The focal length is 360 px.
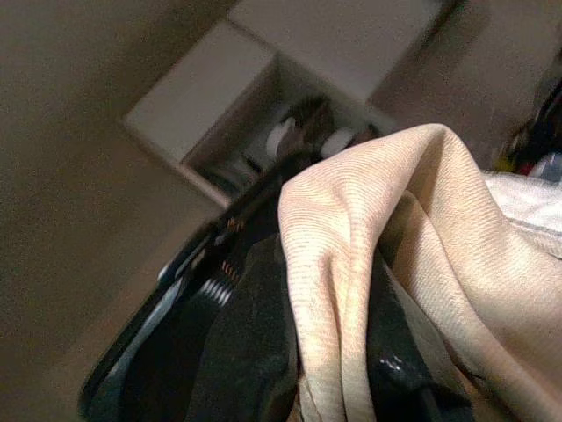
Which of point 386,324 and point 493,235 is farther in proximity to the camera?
point 493,235

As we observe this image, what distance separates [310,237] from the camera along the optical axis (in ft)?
0.225

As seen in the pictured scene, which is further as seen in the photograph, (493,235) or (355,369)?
(493,235)

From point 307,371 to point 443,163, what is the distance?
5.8 cm

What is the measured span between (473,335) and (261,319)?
0.134 ft

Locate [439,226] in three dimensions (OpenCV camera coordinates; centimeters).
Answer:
(3.7, 0.4, 8.4)

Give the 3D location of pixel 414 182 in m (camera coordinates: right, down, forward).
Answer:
(0.033, -0.007, 0.089)

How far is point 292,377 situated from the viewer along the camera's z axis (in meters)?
0.055

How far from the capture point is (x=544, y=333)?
70 millimetres

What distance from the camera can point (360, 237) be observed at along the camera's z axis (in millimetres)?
66

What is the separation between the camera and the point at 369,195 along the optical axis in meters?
0.074

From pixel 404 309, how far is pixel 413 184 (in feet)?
0.129

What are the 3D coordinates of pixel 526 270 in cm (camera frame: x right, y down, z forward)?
(5.2, 1.3, 7.6)

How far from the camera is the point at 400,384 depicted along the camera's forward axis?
2.11 inches

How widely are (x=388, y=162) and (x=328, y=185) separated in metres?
0.014

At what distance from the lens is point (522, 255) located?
0.079m

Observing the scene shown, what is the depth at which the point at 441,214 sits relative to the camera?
0.276 ft

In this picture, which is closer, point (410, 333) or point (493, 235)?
point (410, 333)

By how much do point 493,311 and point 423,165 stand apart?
36mm

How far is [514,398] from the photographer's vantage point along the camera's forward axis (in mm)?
64
